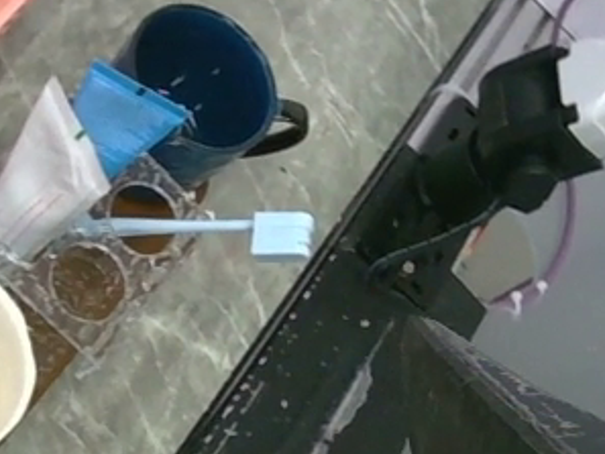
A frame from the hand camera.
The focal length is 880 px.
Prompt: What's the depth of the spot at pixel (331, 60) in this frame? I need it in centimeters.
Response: The spot at pixel (331, 60) sits 69.5 cm from the camera.

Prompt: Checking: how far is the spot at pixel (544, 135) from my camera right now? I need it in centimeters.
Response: In this image, the depth of the spot at pixel (544, 135) is roughly 56.8 cm.

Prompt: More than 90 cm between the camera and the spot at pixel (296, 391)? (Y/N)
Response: N

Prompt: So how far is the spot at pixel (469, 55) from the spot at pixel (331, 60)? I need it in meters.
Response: The estimated distance from the spot at pixel (331, 60) to the spot at pixel (469, 55) is 0.160 m.

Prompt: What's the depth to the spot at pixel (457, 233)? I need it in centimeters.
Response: The spot at pixel (457, 233) has a depth from the camera of 66.8 cm.

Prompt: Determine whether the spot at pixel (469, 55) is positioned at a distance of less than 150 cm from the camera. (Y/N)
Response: Y

